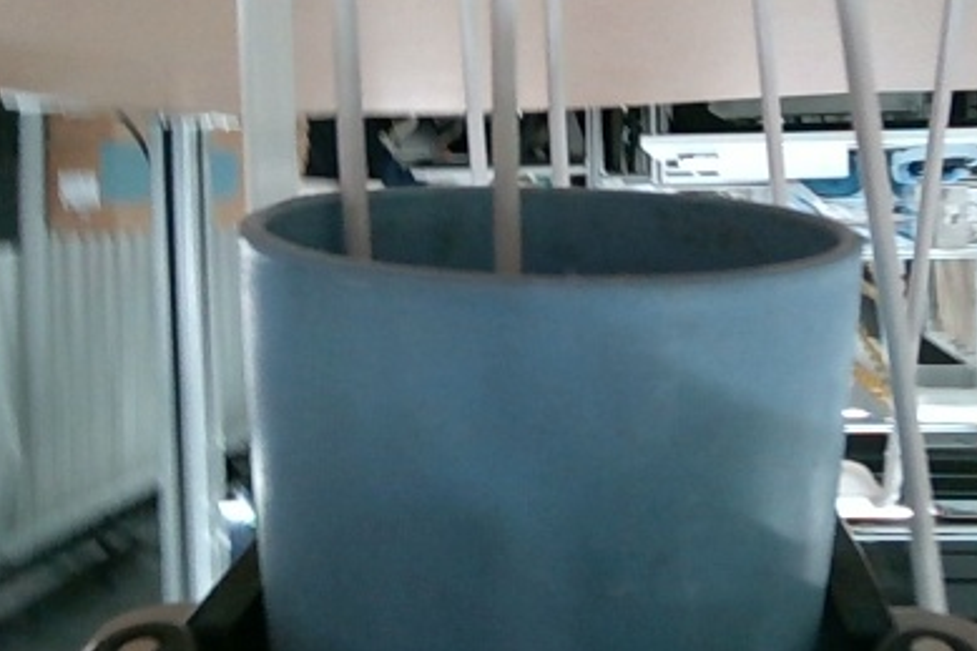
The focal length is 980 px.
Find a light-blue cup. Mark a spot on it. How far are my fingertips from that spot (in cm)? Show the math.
Where the fingertips would meet: at (559, 572), depth ≈ 16.4 cm
Light-blue cup: at (548, 483), depth ≈ 8.6 cm
Forward = object depth - fingertip depth = 8.6 - 16.4 = -7.8 cm
Right of the fingertips ≈ 0.4 cm
Down from the fingertips ≈ -3.8 cm
Distance = sqrt(forward^2 + right^2 + down^2) = sqrt((-7.8)^2 + 0.4^2 + (-3.8)^2) = 8.7 cm
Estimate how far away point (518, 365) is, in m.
0.083
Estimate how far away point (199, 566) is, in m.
0.834
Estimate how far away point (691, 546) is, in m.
0.091
